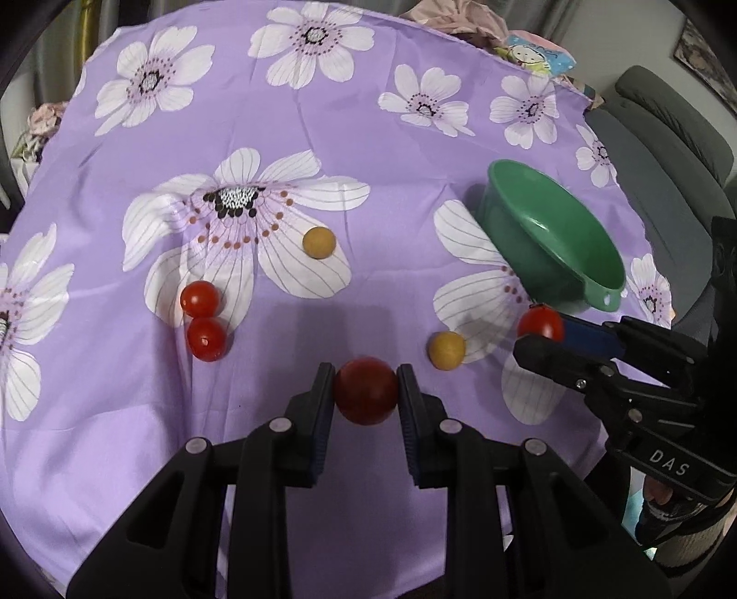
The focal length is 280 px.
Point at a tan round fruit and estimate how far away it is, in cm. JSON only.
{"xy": [446, 350], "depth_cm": 18.3}
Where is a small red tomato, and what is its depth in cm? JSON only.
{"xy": [206, 333], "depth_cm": 14.4}
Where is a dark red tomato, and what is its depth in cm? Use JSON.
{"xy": [364, 387], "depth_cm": 10.3}
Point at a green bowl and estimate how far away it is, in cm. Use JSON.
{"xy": [533, 211], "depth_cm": 32.9}
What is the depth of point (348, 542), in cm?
11.3
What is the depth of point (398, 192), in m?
0.258
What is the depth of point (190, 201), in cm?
18.2
